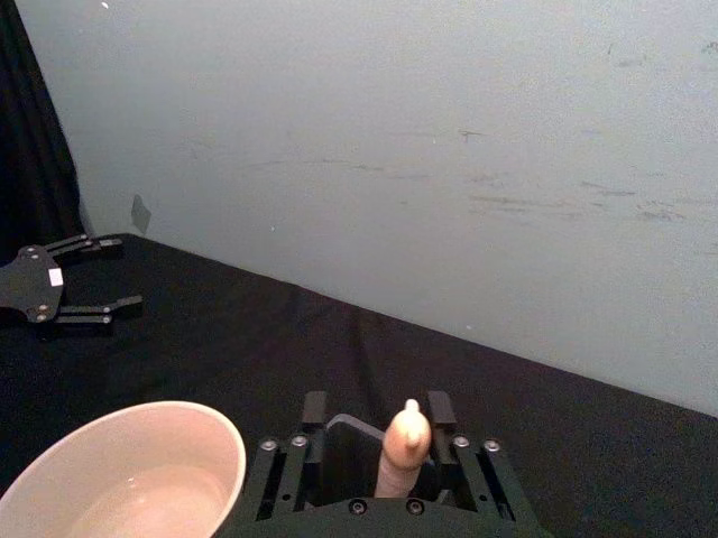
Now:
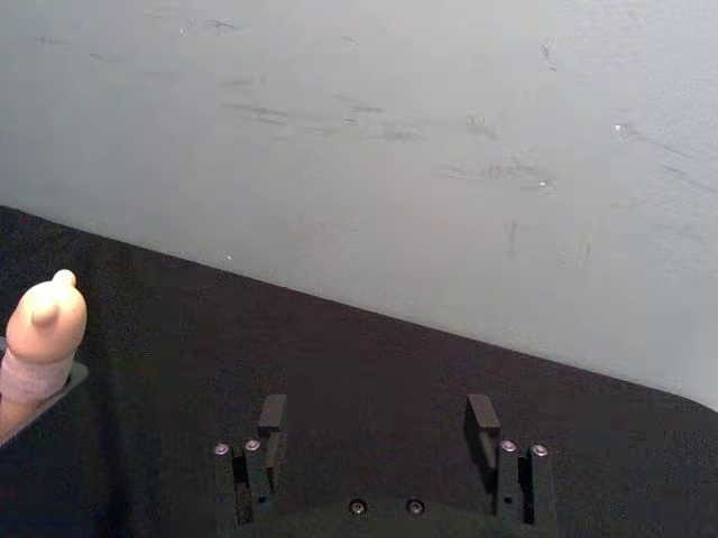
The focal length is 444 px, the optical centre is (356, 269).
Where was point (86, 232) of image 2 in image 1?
[348, 303]
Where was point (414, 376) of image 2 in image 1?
[687, 468]
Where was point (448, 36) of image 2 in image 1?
[715, 116]
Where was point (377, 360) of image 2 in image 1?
[638, 445]
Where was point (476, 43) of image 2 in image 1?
out of view
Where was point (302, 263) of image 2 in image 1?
[543, 336]
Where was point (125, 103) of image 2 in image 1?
[384, 201]
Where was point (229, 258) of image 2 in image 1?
[469, 328]
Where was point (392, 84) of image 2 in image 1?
[645, 168]
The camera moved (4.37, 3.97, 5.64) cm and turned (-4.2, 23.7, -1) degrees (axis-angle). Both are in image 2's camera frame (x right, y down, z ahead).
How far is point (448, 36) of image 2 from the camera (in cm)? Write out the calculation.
In image 1: (715, 116)
Lens distortion: small
With the camera's turn undone = (715, 116) rotated by (4.2, -23.7, 1) degrees = (484, 117)
Disparity in y = 117 - 36 = 81 px
Pixels from centre = 117 - 269 = -152 px
Depth = (focal length * move down - pixels from centre * move ahead) / disparity = (444 * 3.97 - (-152) * 5.64) / 81 = (1762.68 - (-857.28)) / 81 = 2619.96 / 81 = 32.3 cm
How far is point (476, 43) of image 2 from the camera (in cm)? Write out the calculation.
In image 1: out of view, so can't triangulate
Depth: about 31.6 cm
